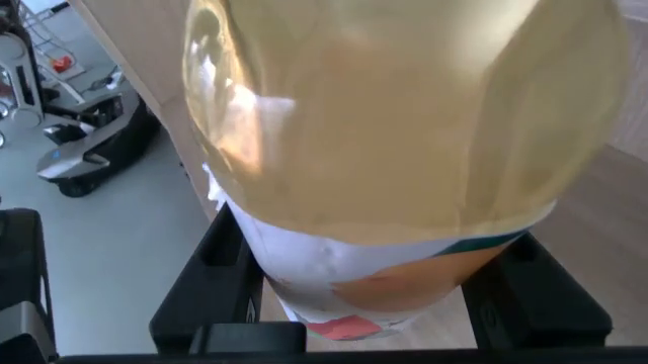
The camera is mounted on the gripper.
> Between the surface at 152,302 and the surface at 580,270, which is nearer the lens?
The closer one is the surface at 580,270.
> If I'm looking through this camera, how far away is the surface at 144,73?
The surface at 144,73 sits about 68.7 cm away.
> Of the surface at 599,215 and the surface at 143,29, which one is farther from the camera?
The surface at 143,29, it's more distant.
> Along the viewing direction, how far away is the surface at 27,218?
Estimated at 54.4 cm.
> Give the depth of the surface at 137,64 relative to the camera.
Estimated at 67.0 cm.
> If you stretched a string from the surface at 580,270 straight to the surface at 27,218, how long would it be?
roughly 77.7 cm
